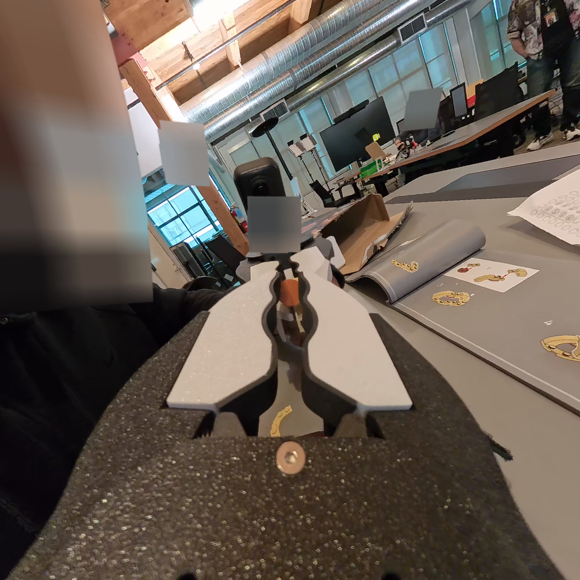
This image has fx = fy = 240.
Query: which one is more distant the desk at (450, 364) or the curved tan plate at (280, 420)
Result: curved tan plate
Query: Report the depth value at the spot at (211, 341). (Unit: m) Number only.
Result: 0.082
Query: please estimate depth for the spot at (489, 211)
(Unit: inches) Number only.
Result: 14.4
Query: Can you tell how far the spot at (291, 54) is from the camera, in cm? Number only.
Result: 396.5
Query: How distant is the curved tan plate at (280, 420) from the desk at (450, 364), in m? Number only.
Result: 0.149
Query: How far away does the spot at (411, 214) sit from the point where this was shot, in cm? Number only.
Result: 54.1
